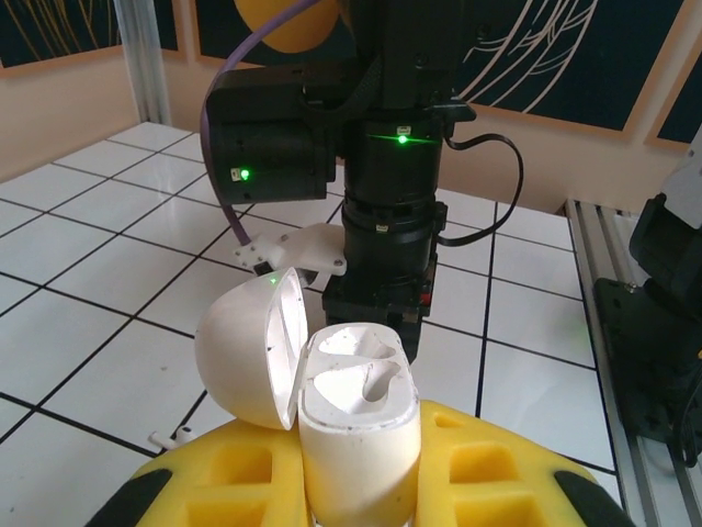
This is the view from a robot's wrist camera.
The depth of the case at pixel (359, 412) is 6.7 cm.
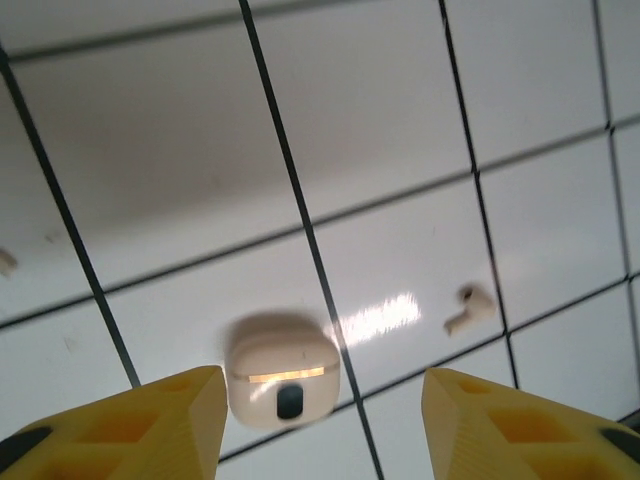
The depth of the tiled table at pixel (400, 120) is 20.2 cm.
